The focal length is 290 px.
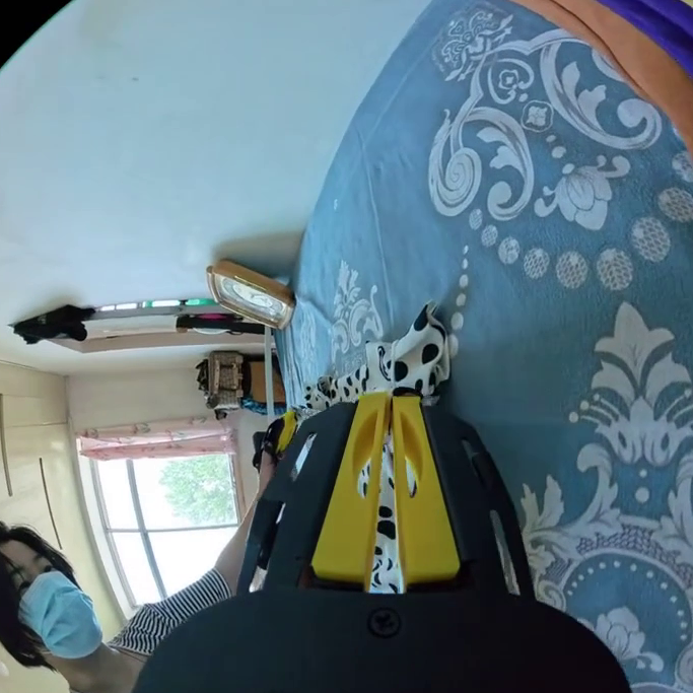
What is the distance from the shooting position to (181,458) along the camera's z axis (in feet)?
13.410

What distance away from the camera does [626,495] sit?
9.9 cm

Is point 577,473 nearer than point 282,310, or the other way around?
point 577,473

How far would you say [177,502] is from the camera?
3995mm

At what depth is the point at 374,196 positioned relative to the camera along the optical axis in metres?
0.503

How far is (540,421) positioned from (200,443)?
4866 millimetres

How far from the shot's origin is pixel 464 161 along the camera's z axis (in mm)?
272

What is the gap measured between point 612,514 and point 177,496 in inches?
218.22

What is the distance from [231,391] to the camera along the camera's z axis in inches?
134.04

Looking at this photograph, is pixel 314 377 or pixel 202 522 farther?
pixel 202 522

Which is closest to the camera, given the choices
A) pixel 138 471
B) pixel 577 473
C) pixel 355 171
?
pixel 577 473

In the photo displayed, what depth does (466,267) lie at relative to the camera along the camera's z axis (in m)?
0.276

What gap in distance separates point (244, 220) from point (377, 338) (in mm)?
883

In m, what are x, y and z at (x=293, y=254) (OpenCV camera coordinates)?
(-0.263, -0.456, 1.381)

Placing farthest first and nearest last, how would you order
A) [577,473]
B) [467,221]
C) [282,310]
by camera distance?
[282,310] > [467,221] > [577,473]

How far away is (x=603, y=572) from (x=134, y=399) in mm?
5176

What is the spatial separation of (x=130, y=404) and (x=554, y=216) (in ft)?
16.993

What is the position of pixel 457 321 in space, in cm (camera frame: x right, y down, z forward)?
(11.5, -3.0, 28.7)

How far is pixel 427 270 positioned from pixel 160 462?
525.0cm

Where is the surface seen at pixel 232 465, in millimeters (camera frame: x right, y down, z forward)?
(-1930, 1855, 4236)

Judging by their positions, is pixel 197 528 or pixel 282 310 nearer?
pixel 282 310

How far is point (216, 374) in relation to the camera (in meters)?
3.375

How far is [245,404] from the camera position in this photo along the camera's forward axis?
3666mm
